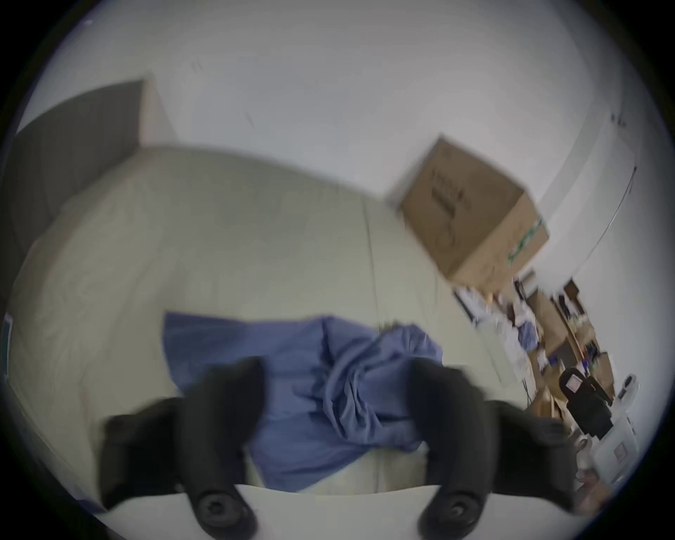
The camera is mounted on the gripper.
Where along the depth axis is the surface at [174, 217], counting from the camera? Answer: I'd estimate 14.3 inches.
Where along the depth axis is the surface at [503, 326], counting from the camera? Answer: I'd estimate 21.6 inches.
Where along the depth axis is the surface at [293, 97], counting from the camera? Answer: I'd estimate 25.0 inches.
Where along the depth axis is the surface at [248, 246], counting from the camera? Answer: I'd estimate 16.4 inches.
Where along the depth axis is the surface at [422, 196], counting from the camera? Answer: I'd estimate 38.3 inches.
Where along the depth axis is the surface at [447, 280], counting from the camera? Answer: I'd estimate 29.6 inches.
